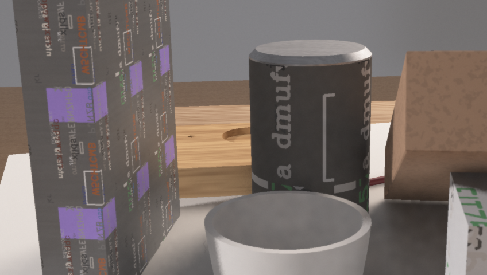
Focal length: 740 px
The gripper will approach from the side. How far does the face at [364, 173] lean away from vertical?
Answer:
0°
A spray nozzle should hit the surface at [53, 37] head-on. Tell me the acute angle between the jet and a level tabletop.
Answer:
0°
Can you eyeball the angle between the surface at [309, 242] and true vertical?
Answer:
9°
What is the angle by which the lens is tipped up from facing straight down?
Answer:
74°
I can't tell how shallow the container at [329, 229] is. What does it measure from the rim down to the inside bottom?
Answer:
32 millimetres
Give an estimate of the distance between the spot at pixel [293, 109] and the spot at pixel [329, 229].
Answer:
70 millimetres
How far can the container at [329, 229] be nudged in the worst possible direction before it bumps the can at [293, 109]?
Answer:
14 millimetres
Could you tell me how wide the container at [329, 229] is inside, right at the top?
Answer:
77 millimetres
